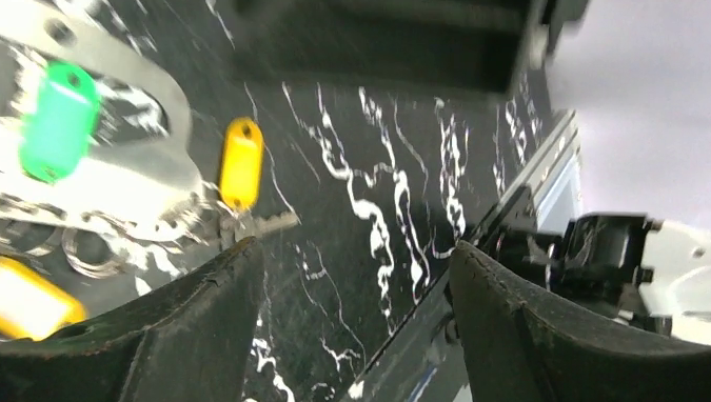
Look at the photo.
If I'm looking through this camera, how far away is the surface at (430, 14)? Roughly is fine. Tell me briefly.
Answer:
Close to 120 mm.
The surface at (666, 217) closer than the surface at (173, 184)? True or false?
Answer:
False
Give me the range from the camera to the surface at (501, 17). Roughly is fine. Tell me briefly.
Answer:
Roughly 118 mm.
